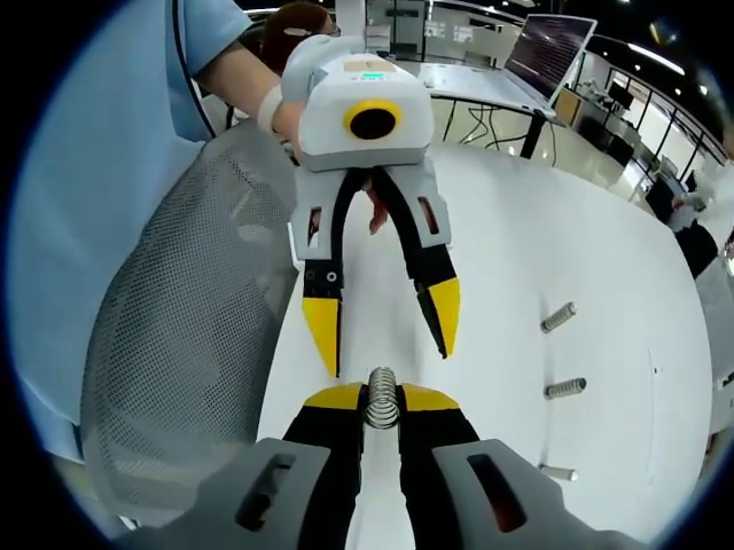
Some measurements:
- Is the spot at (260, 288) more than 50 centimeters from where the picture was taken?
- no
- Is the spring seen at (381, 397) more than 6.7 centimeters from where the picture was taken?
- yes
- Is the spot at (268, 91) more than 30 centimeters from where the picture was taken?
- no
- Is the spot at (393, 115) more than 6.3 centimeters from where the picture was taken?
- yes
